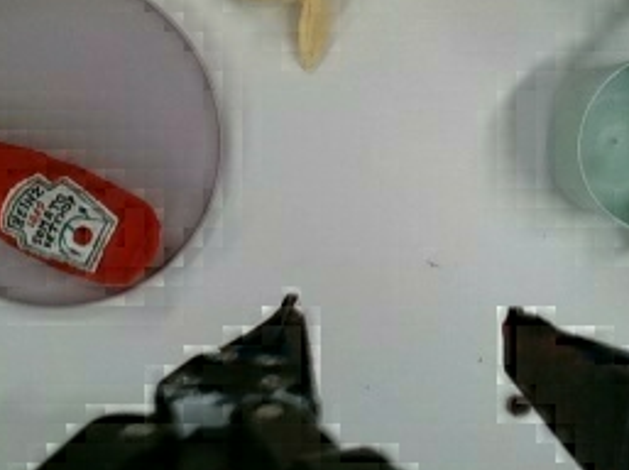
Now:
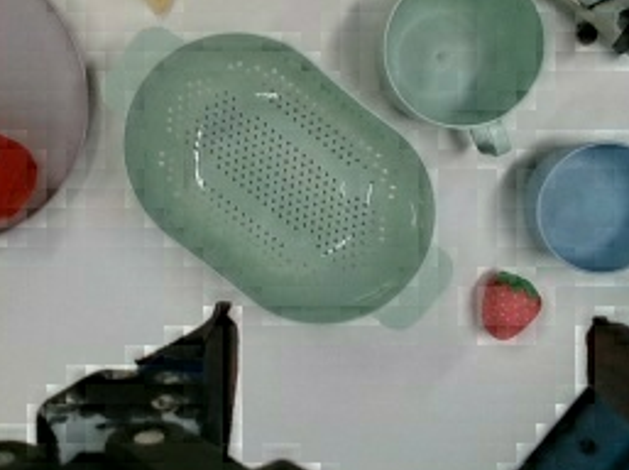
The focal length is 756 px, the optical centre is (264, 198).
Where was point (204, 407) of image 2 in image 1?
on the gripper
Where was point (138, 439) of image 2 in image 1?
on the gripper
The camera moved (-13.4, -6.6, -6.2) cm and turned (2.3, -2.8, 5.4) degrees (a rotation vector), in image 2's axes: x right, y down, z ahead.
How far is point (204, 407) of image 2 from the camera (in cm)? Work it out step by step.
Same point in image 1: it moves with the camera, so can't triangulate
Estimated depth ≈ 11.4 cm
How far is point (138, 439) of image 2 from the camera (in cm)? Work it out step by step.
Same point in image 1: it moves with the camera, so can't triangulate
Estimated depth ≈ 10.2 cm
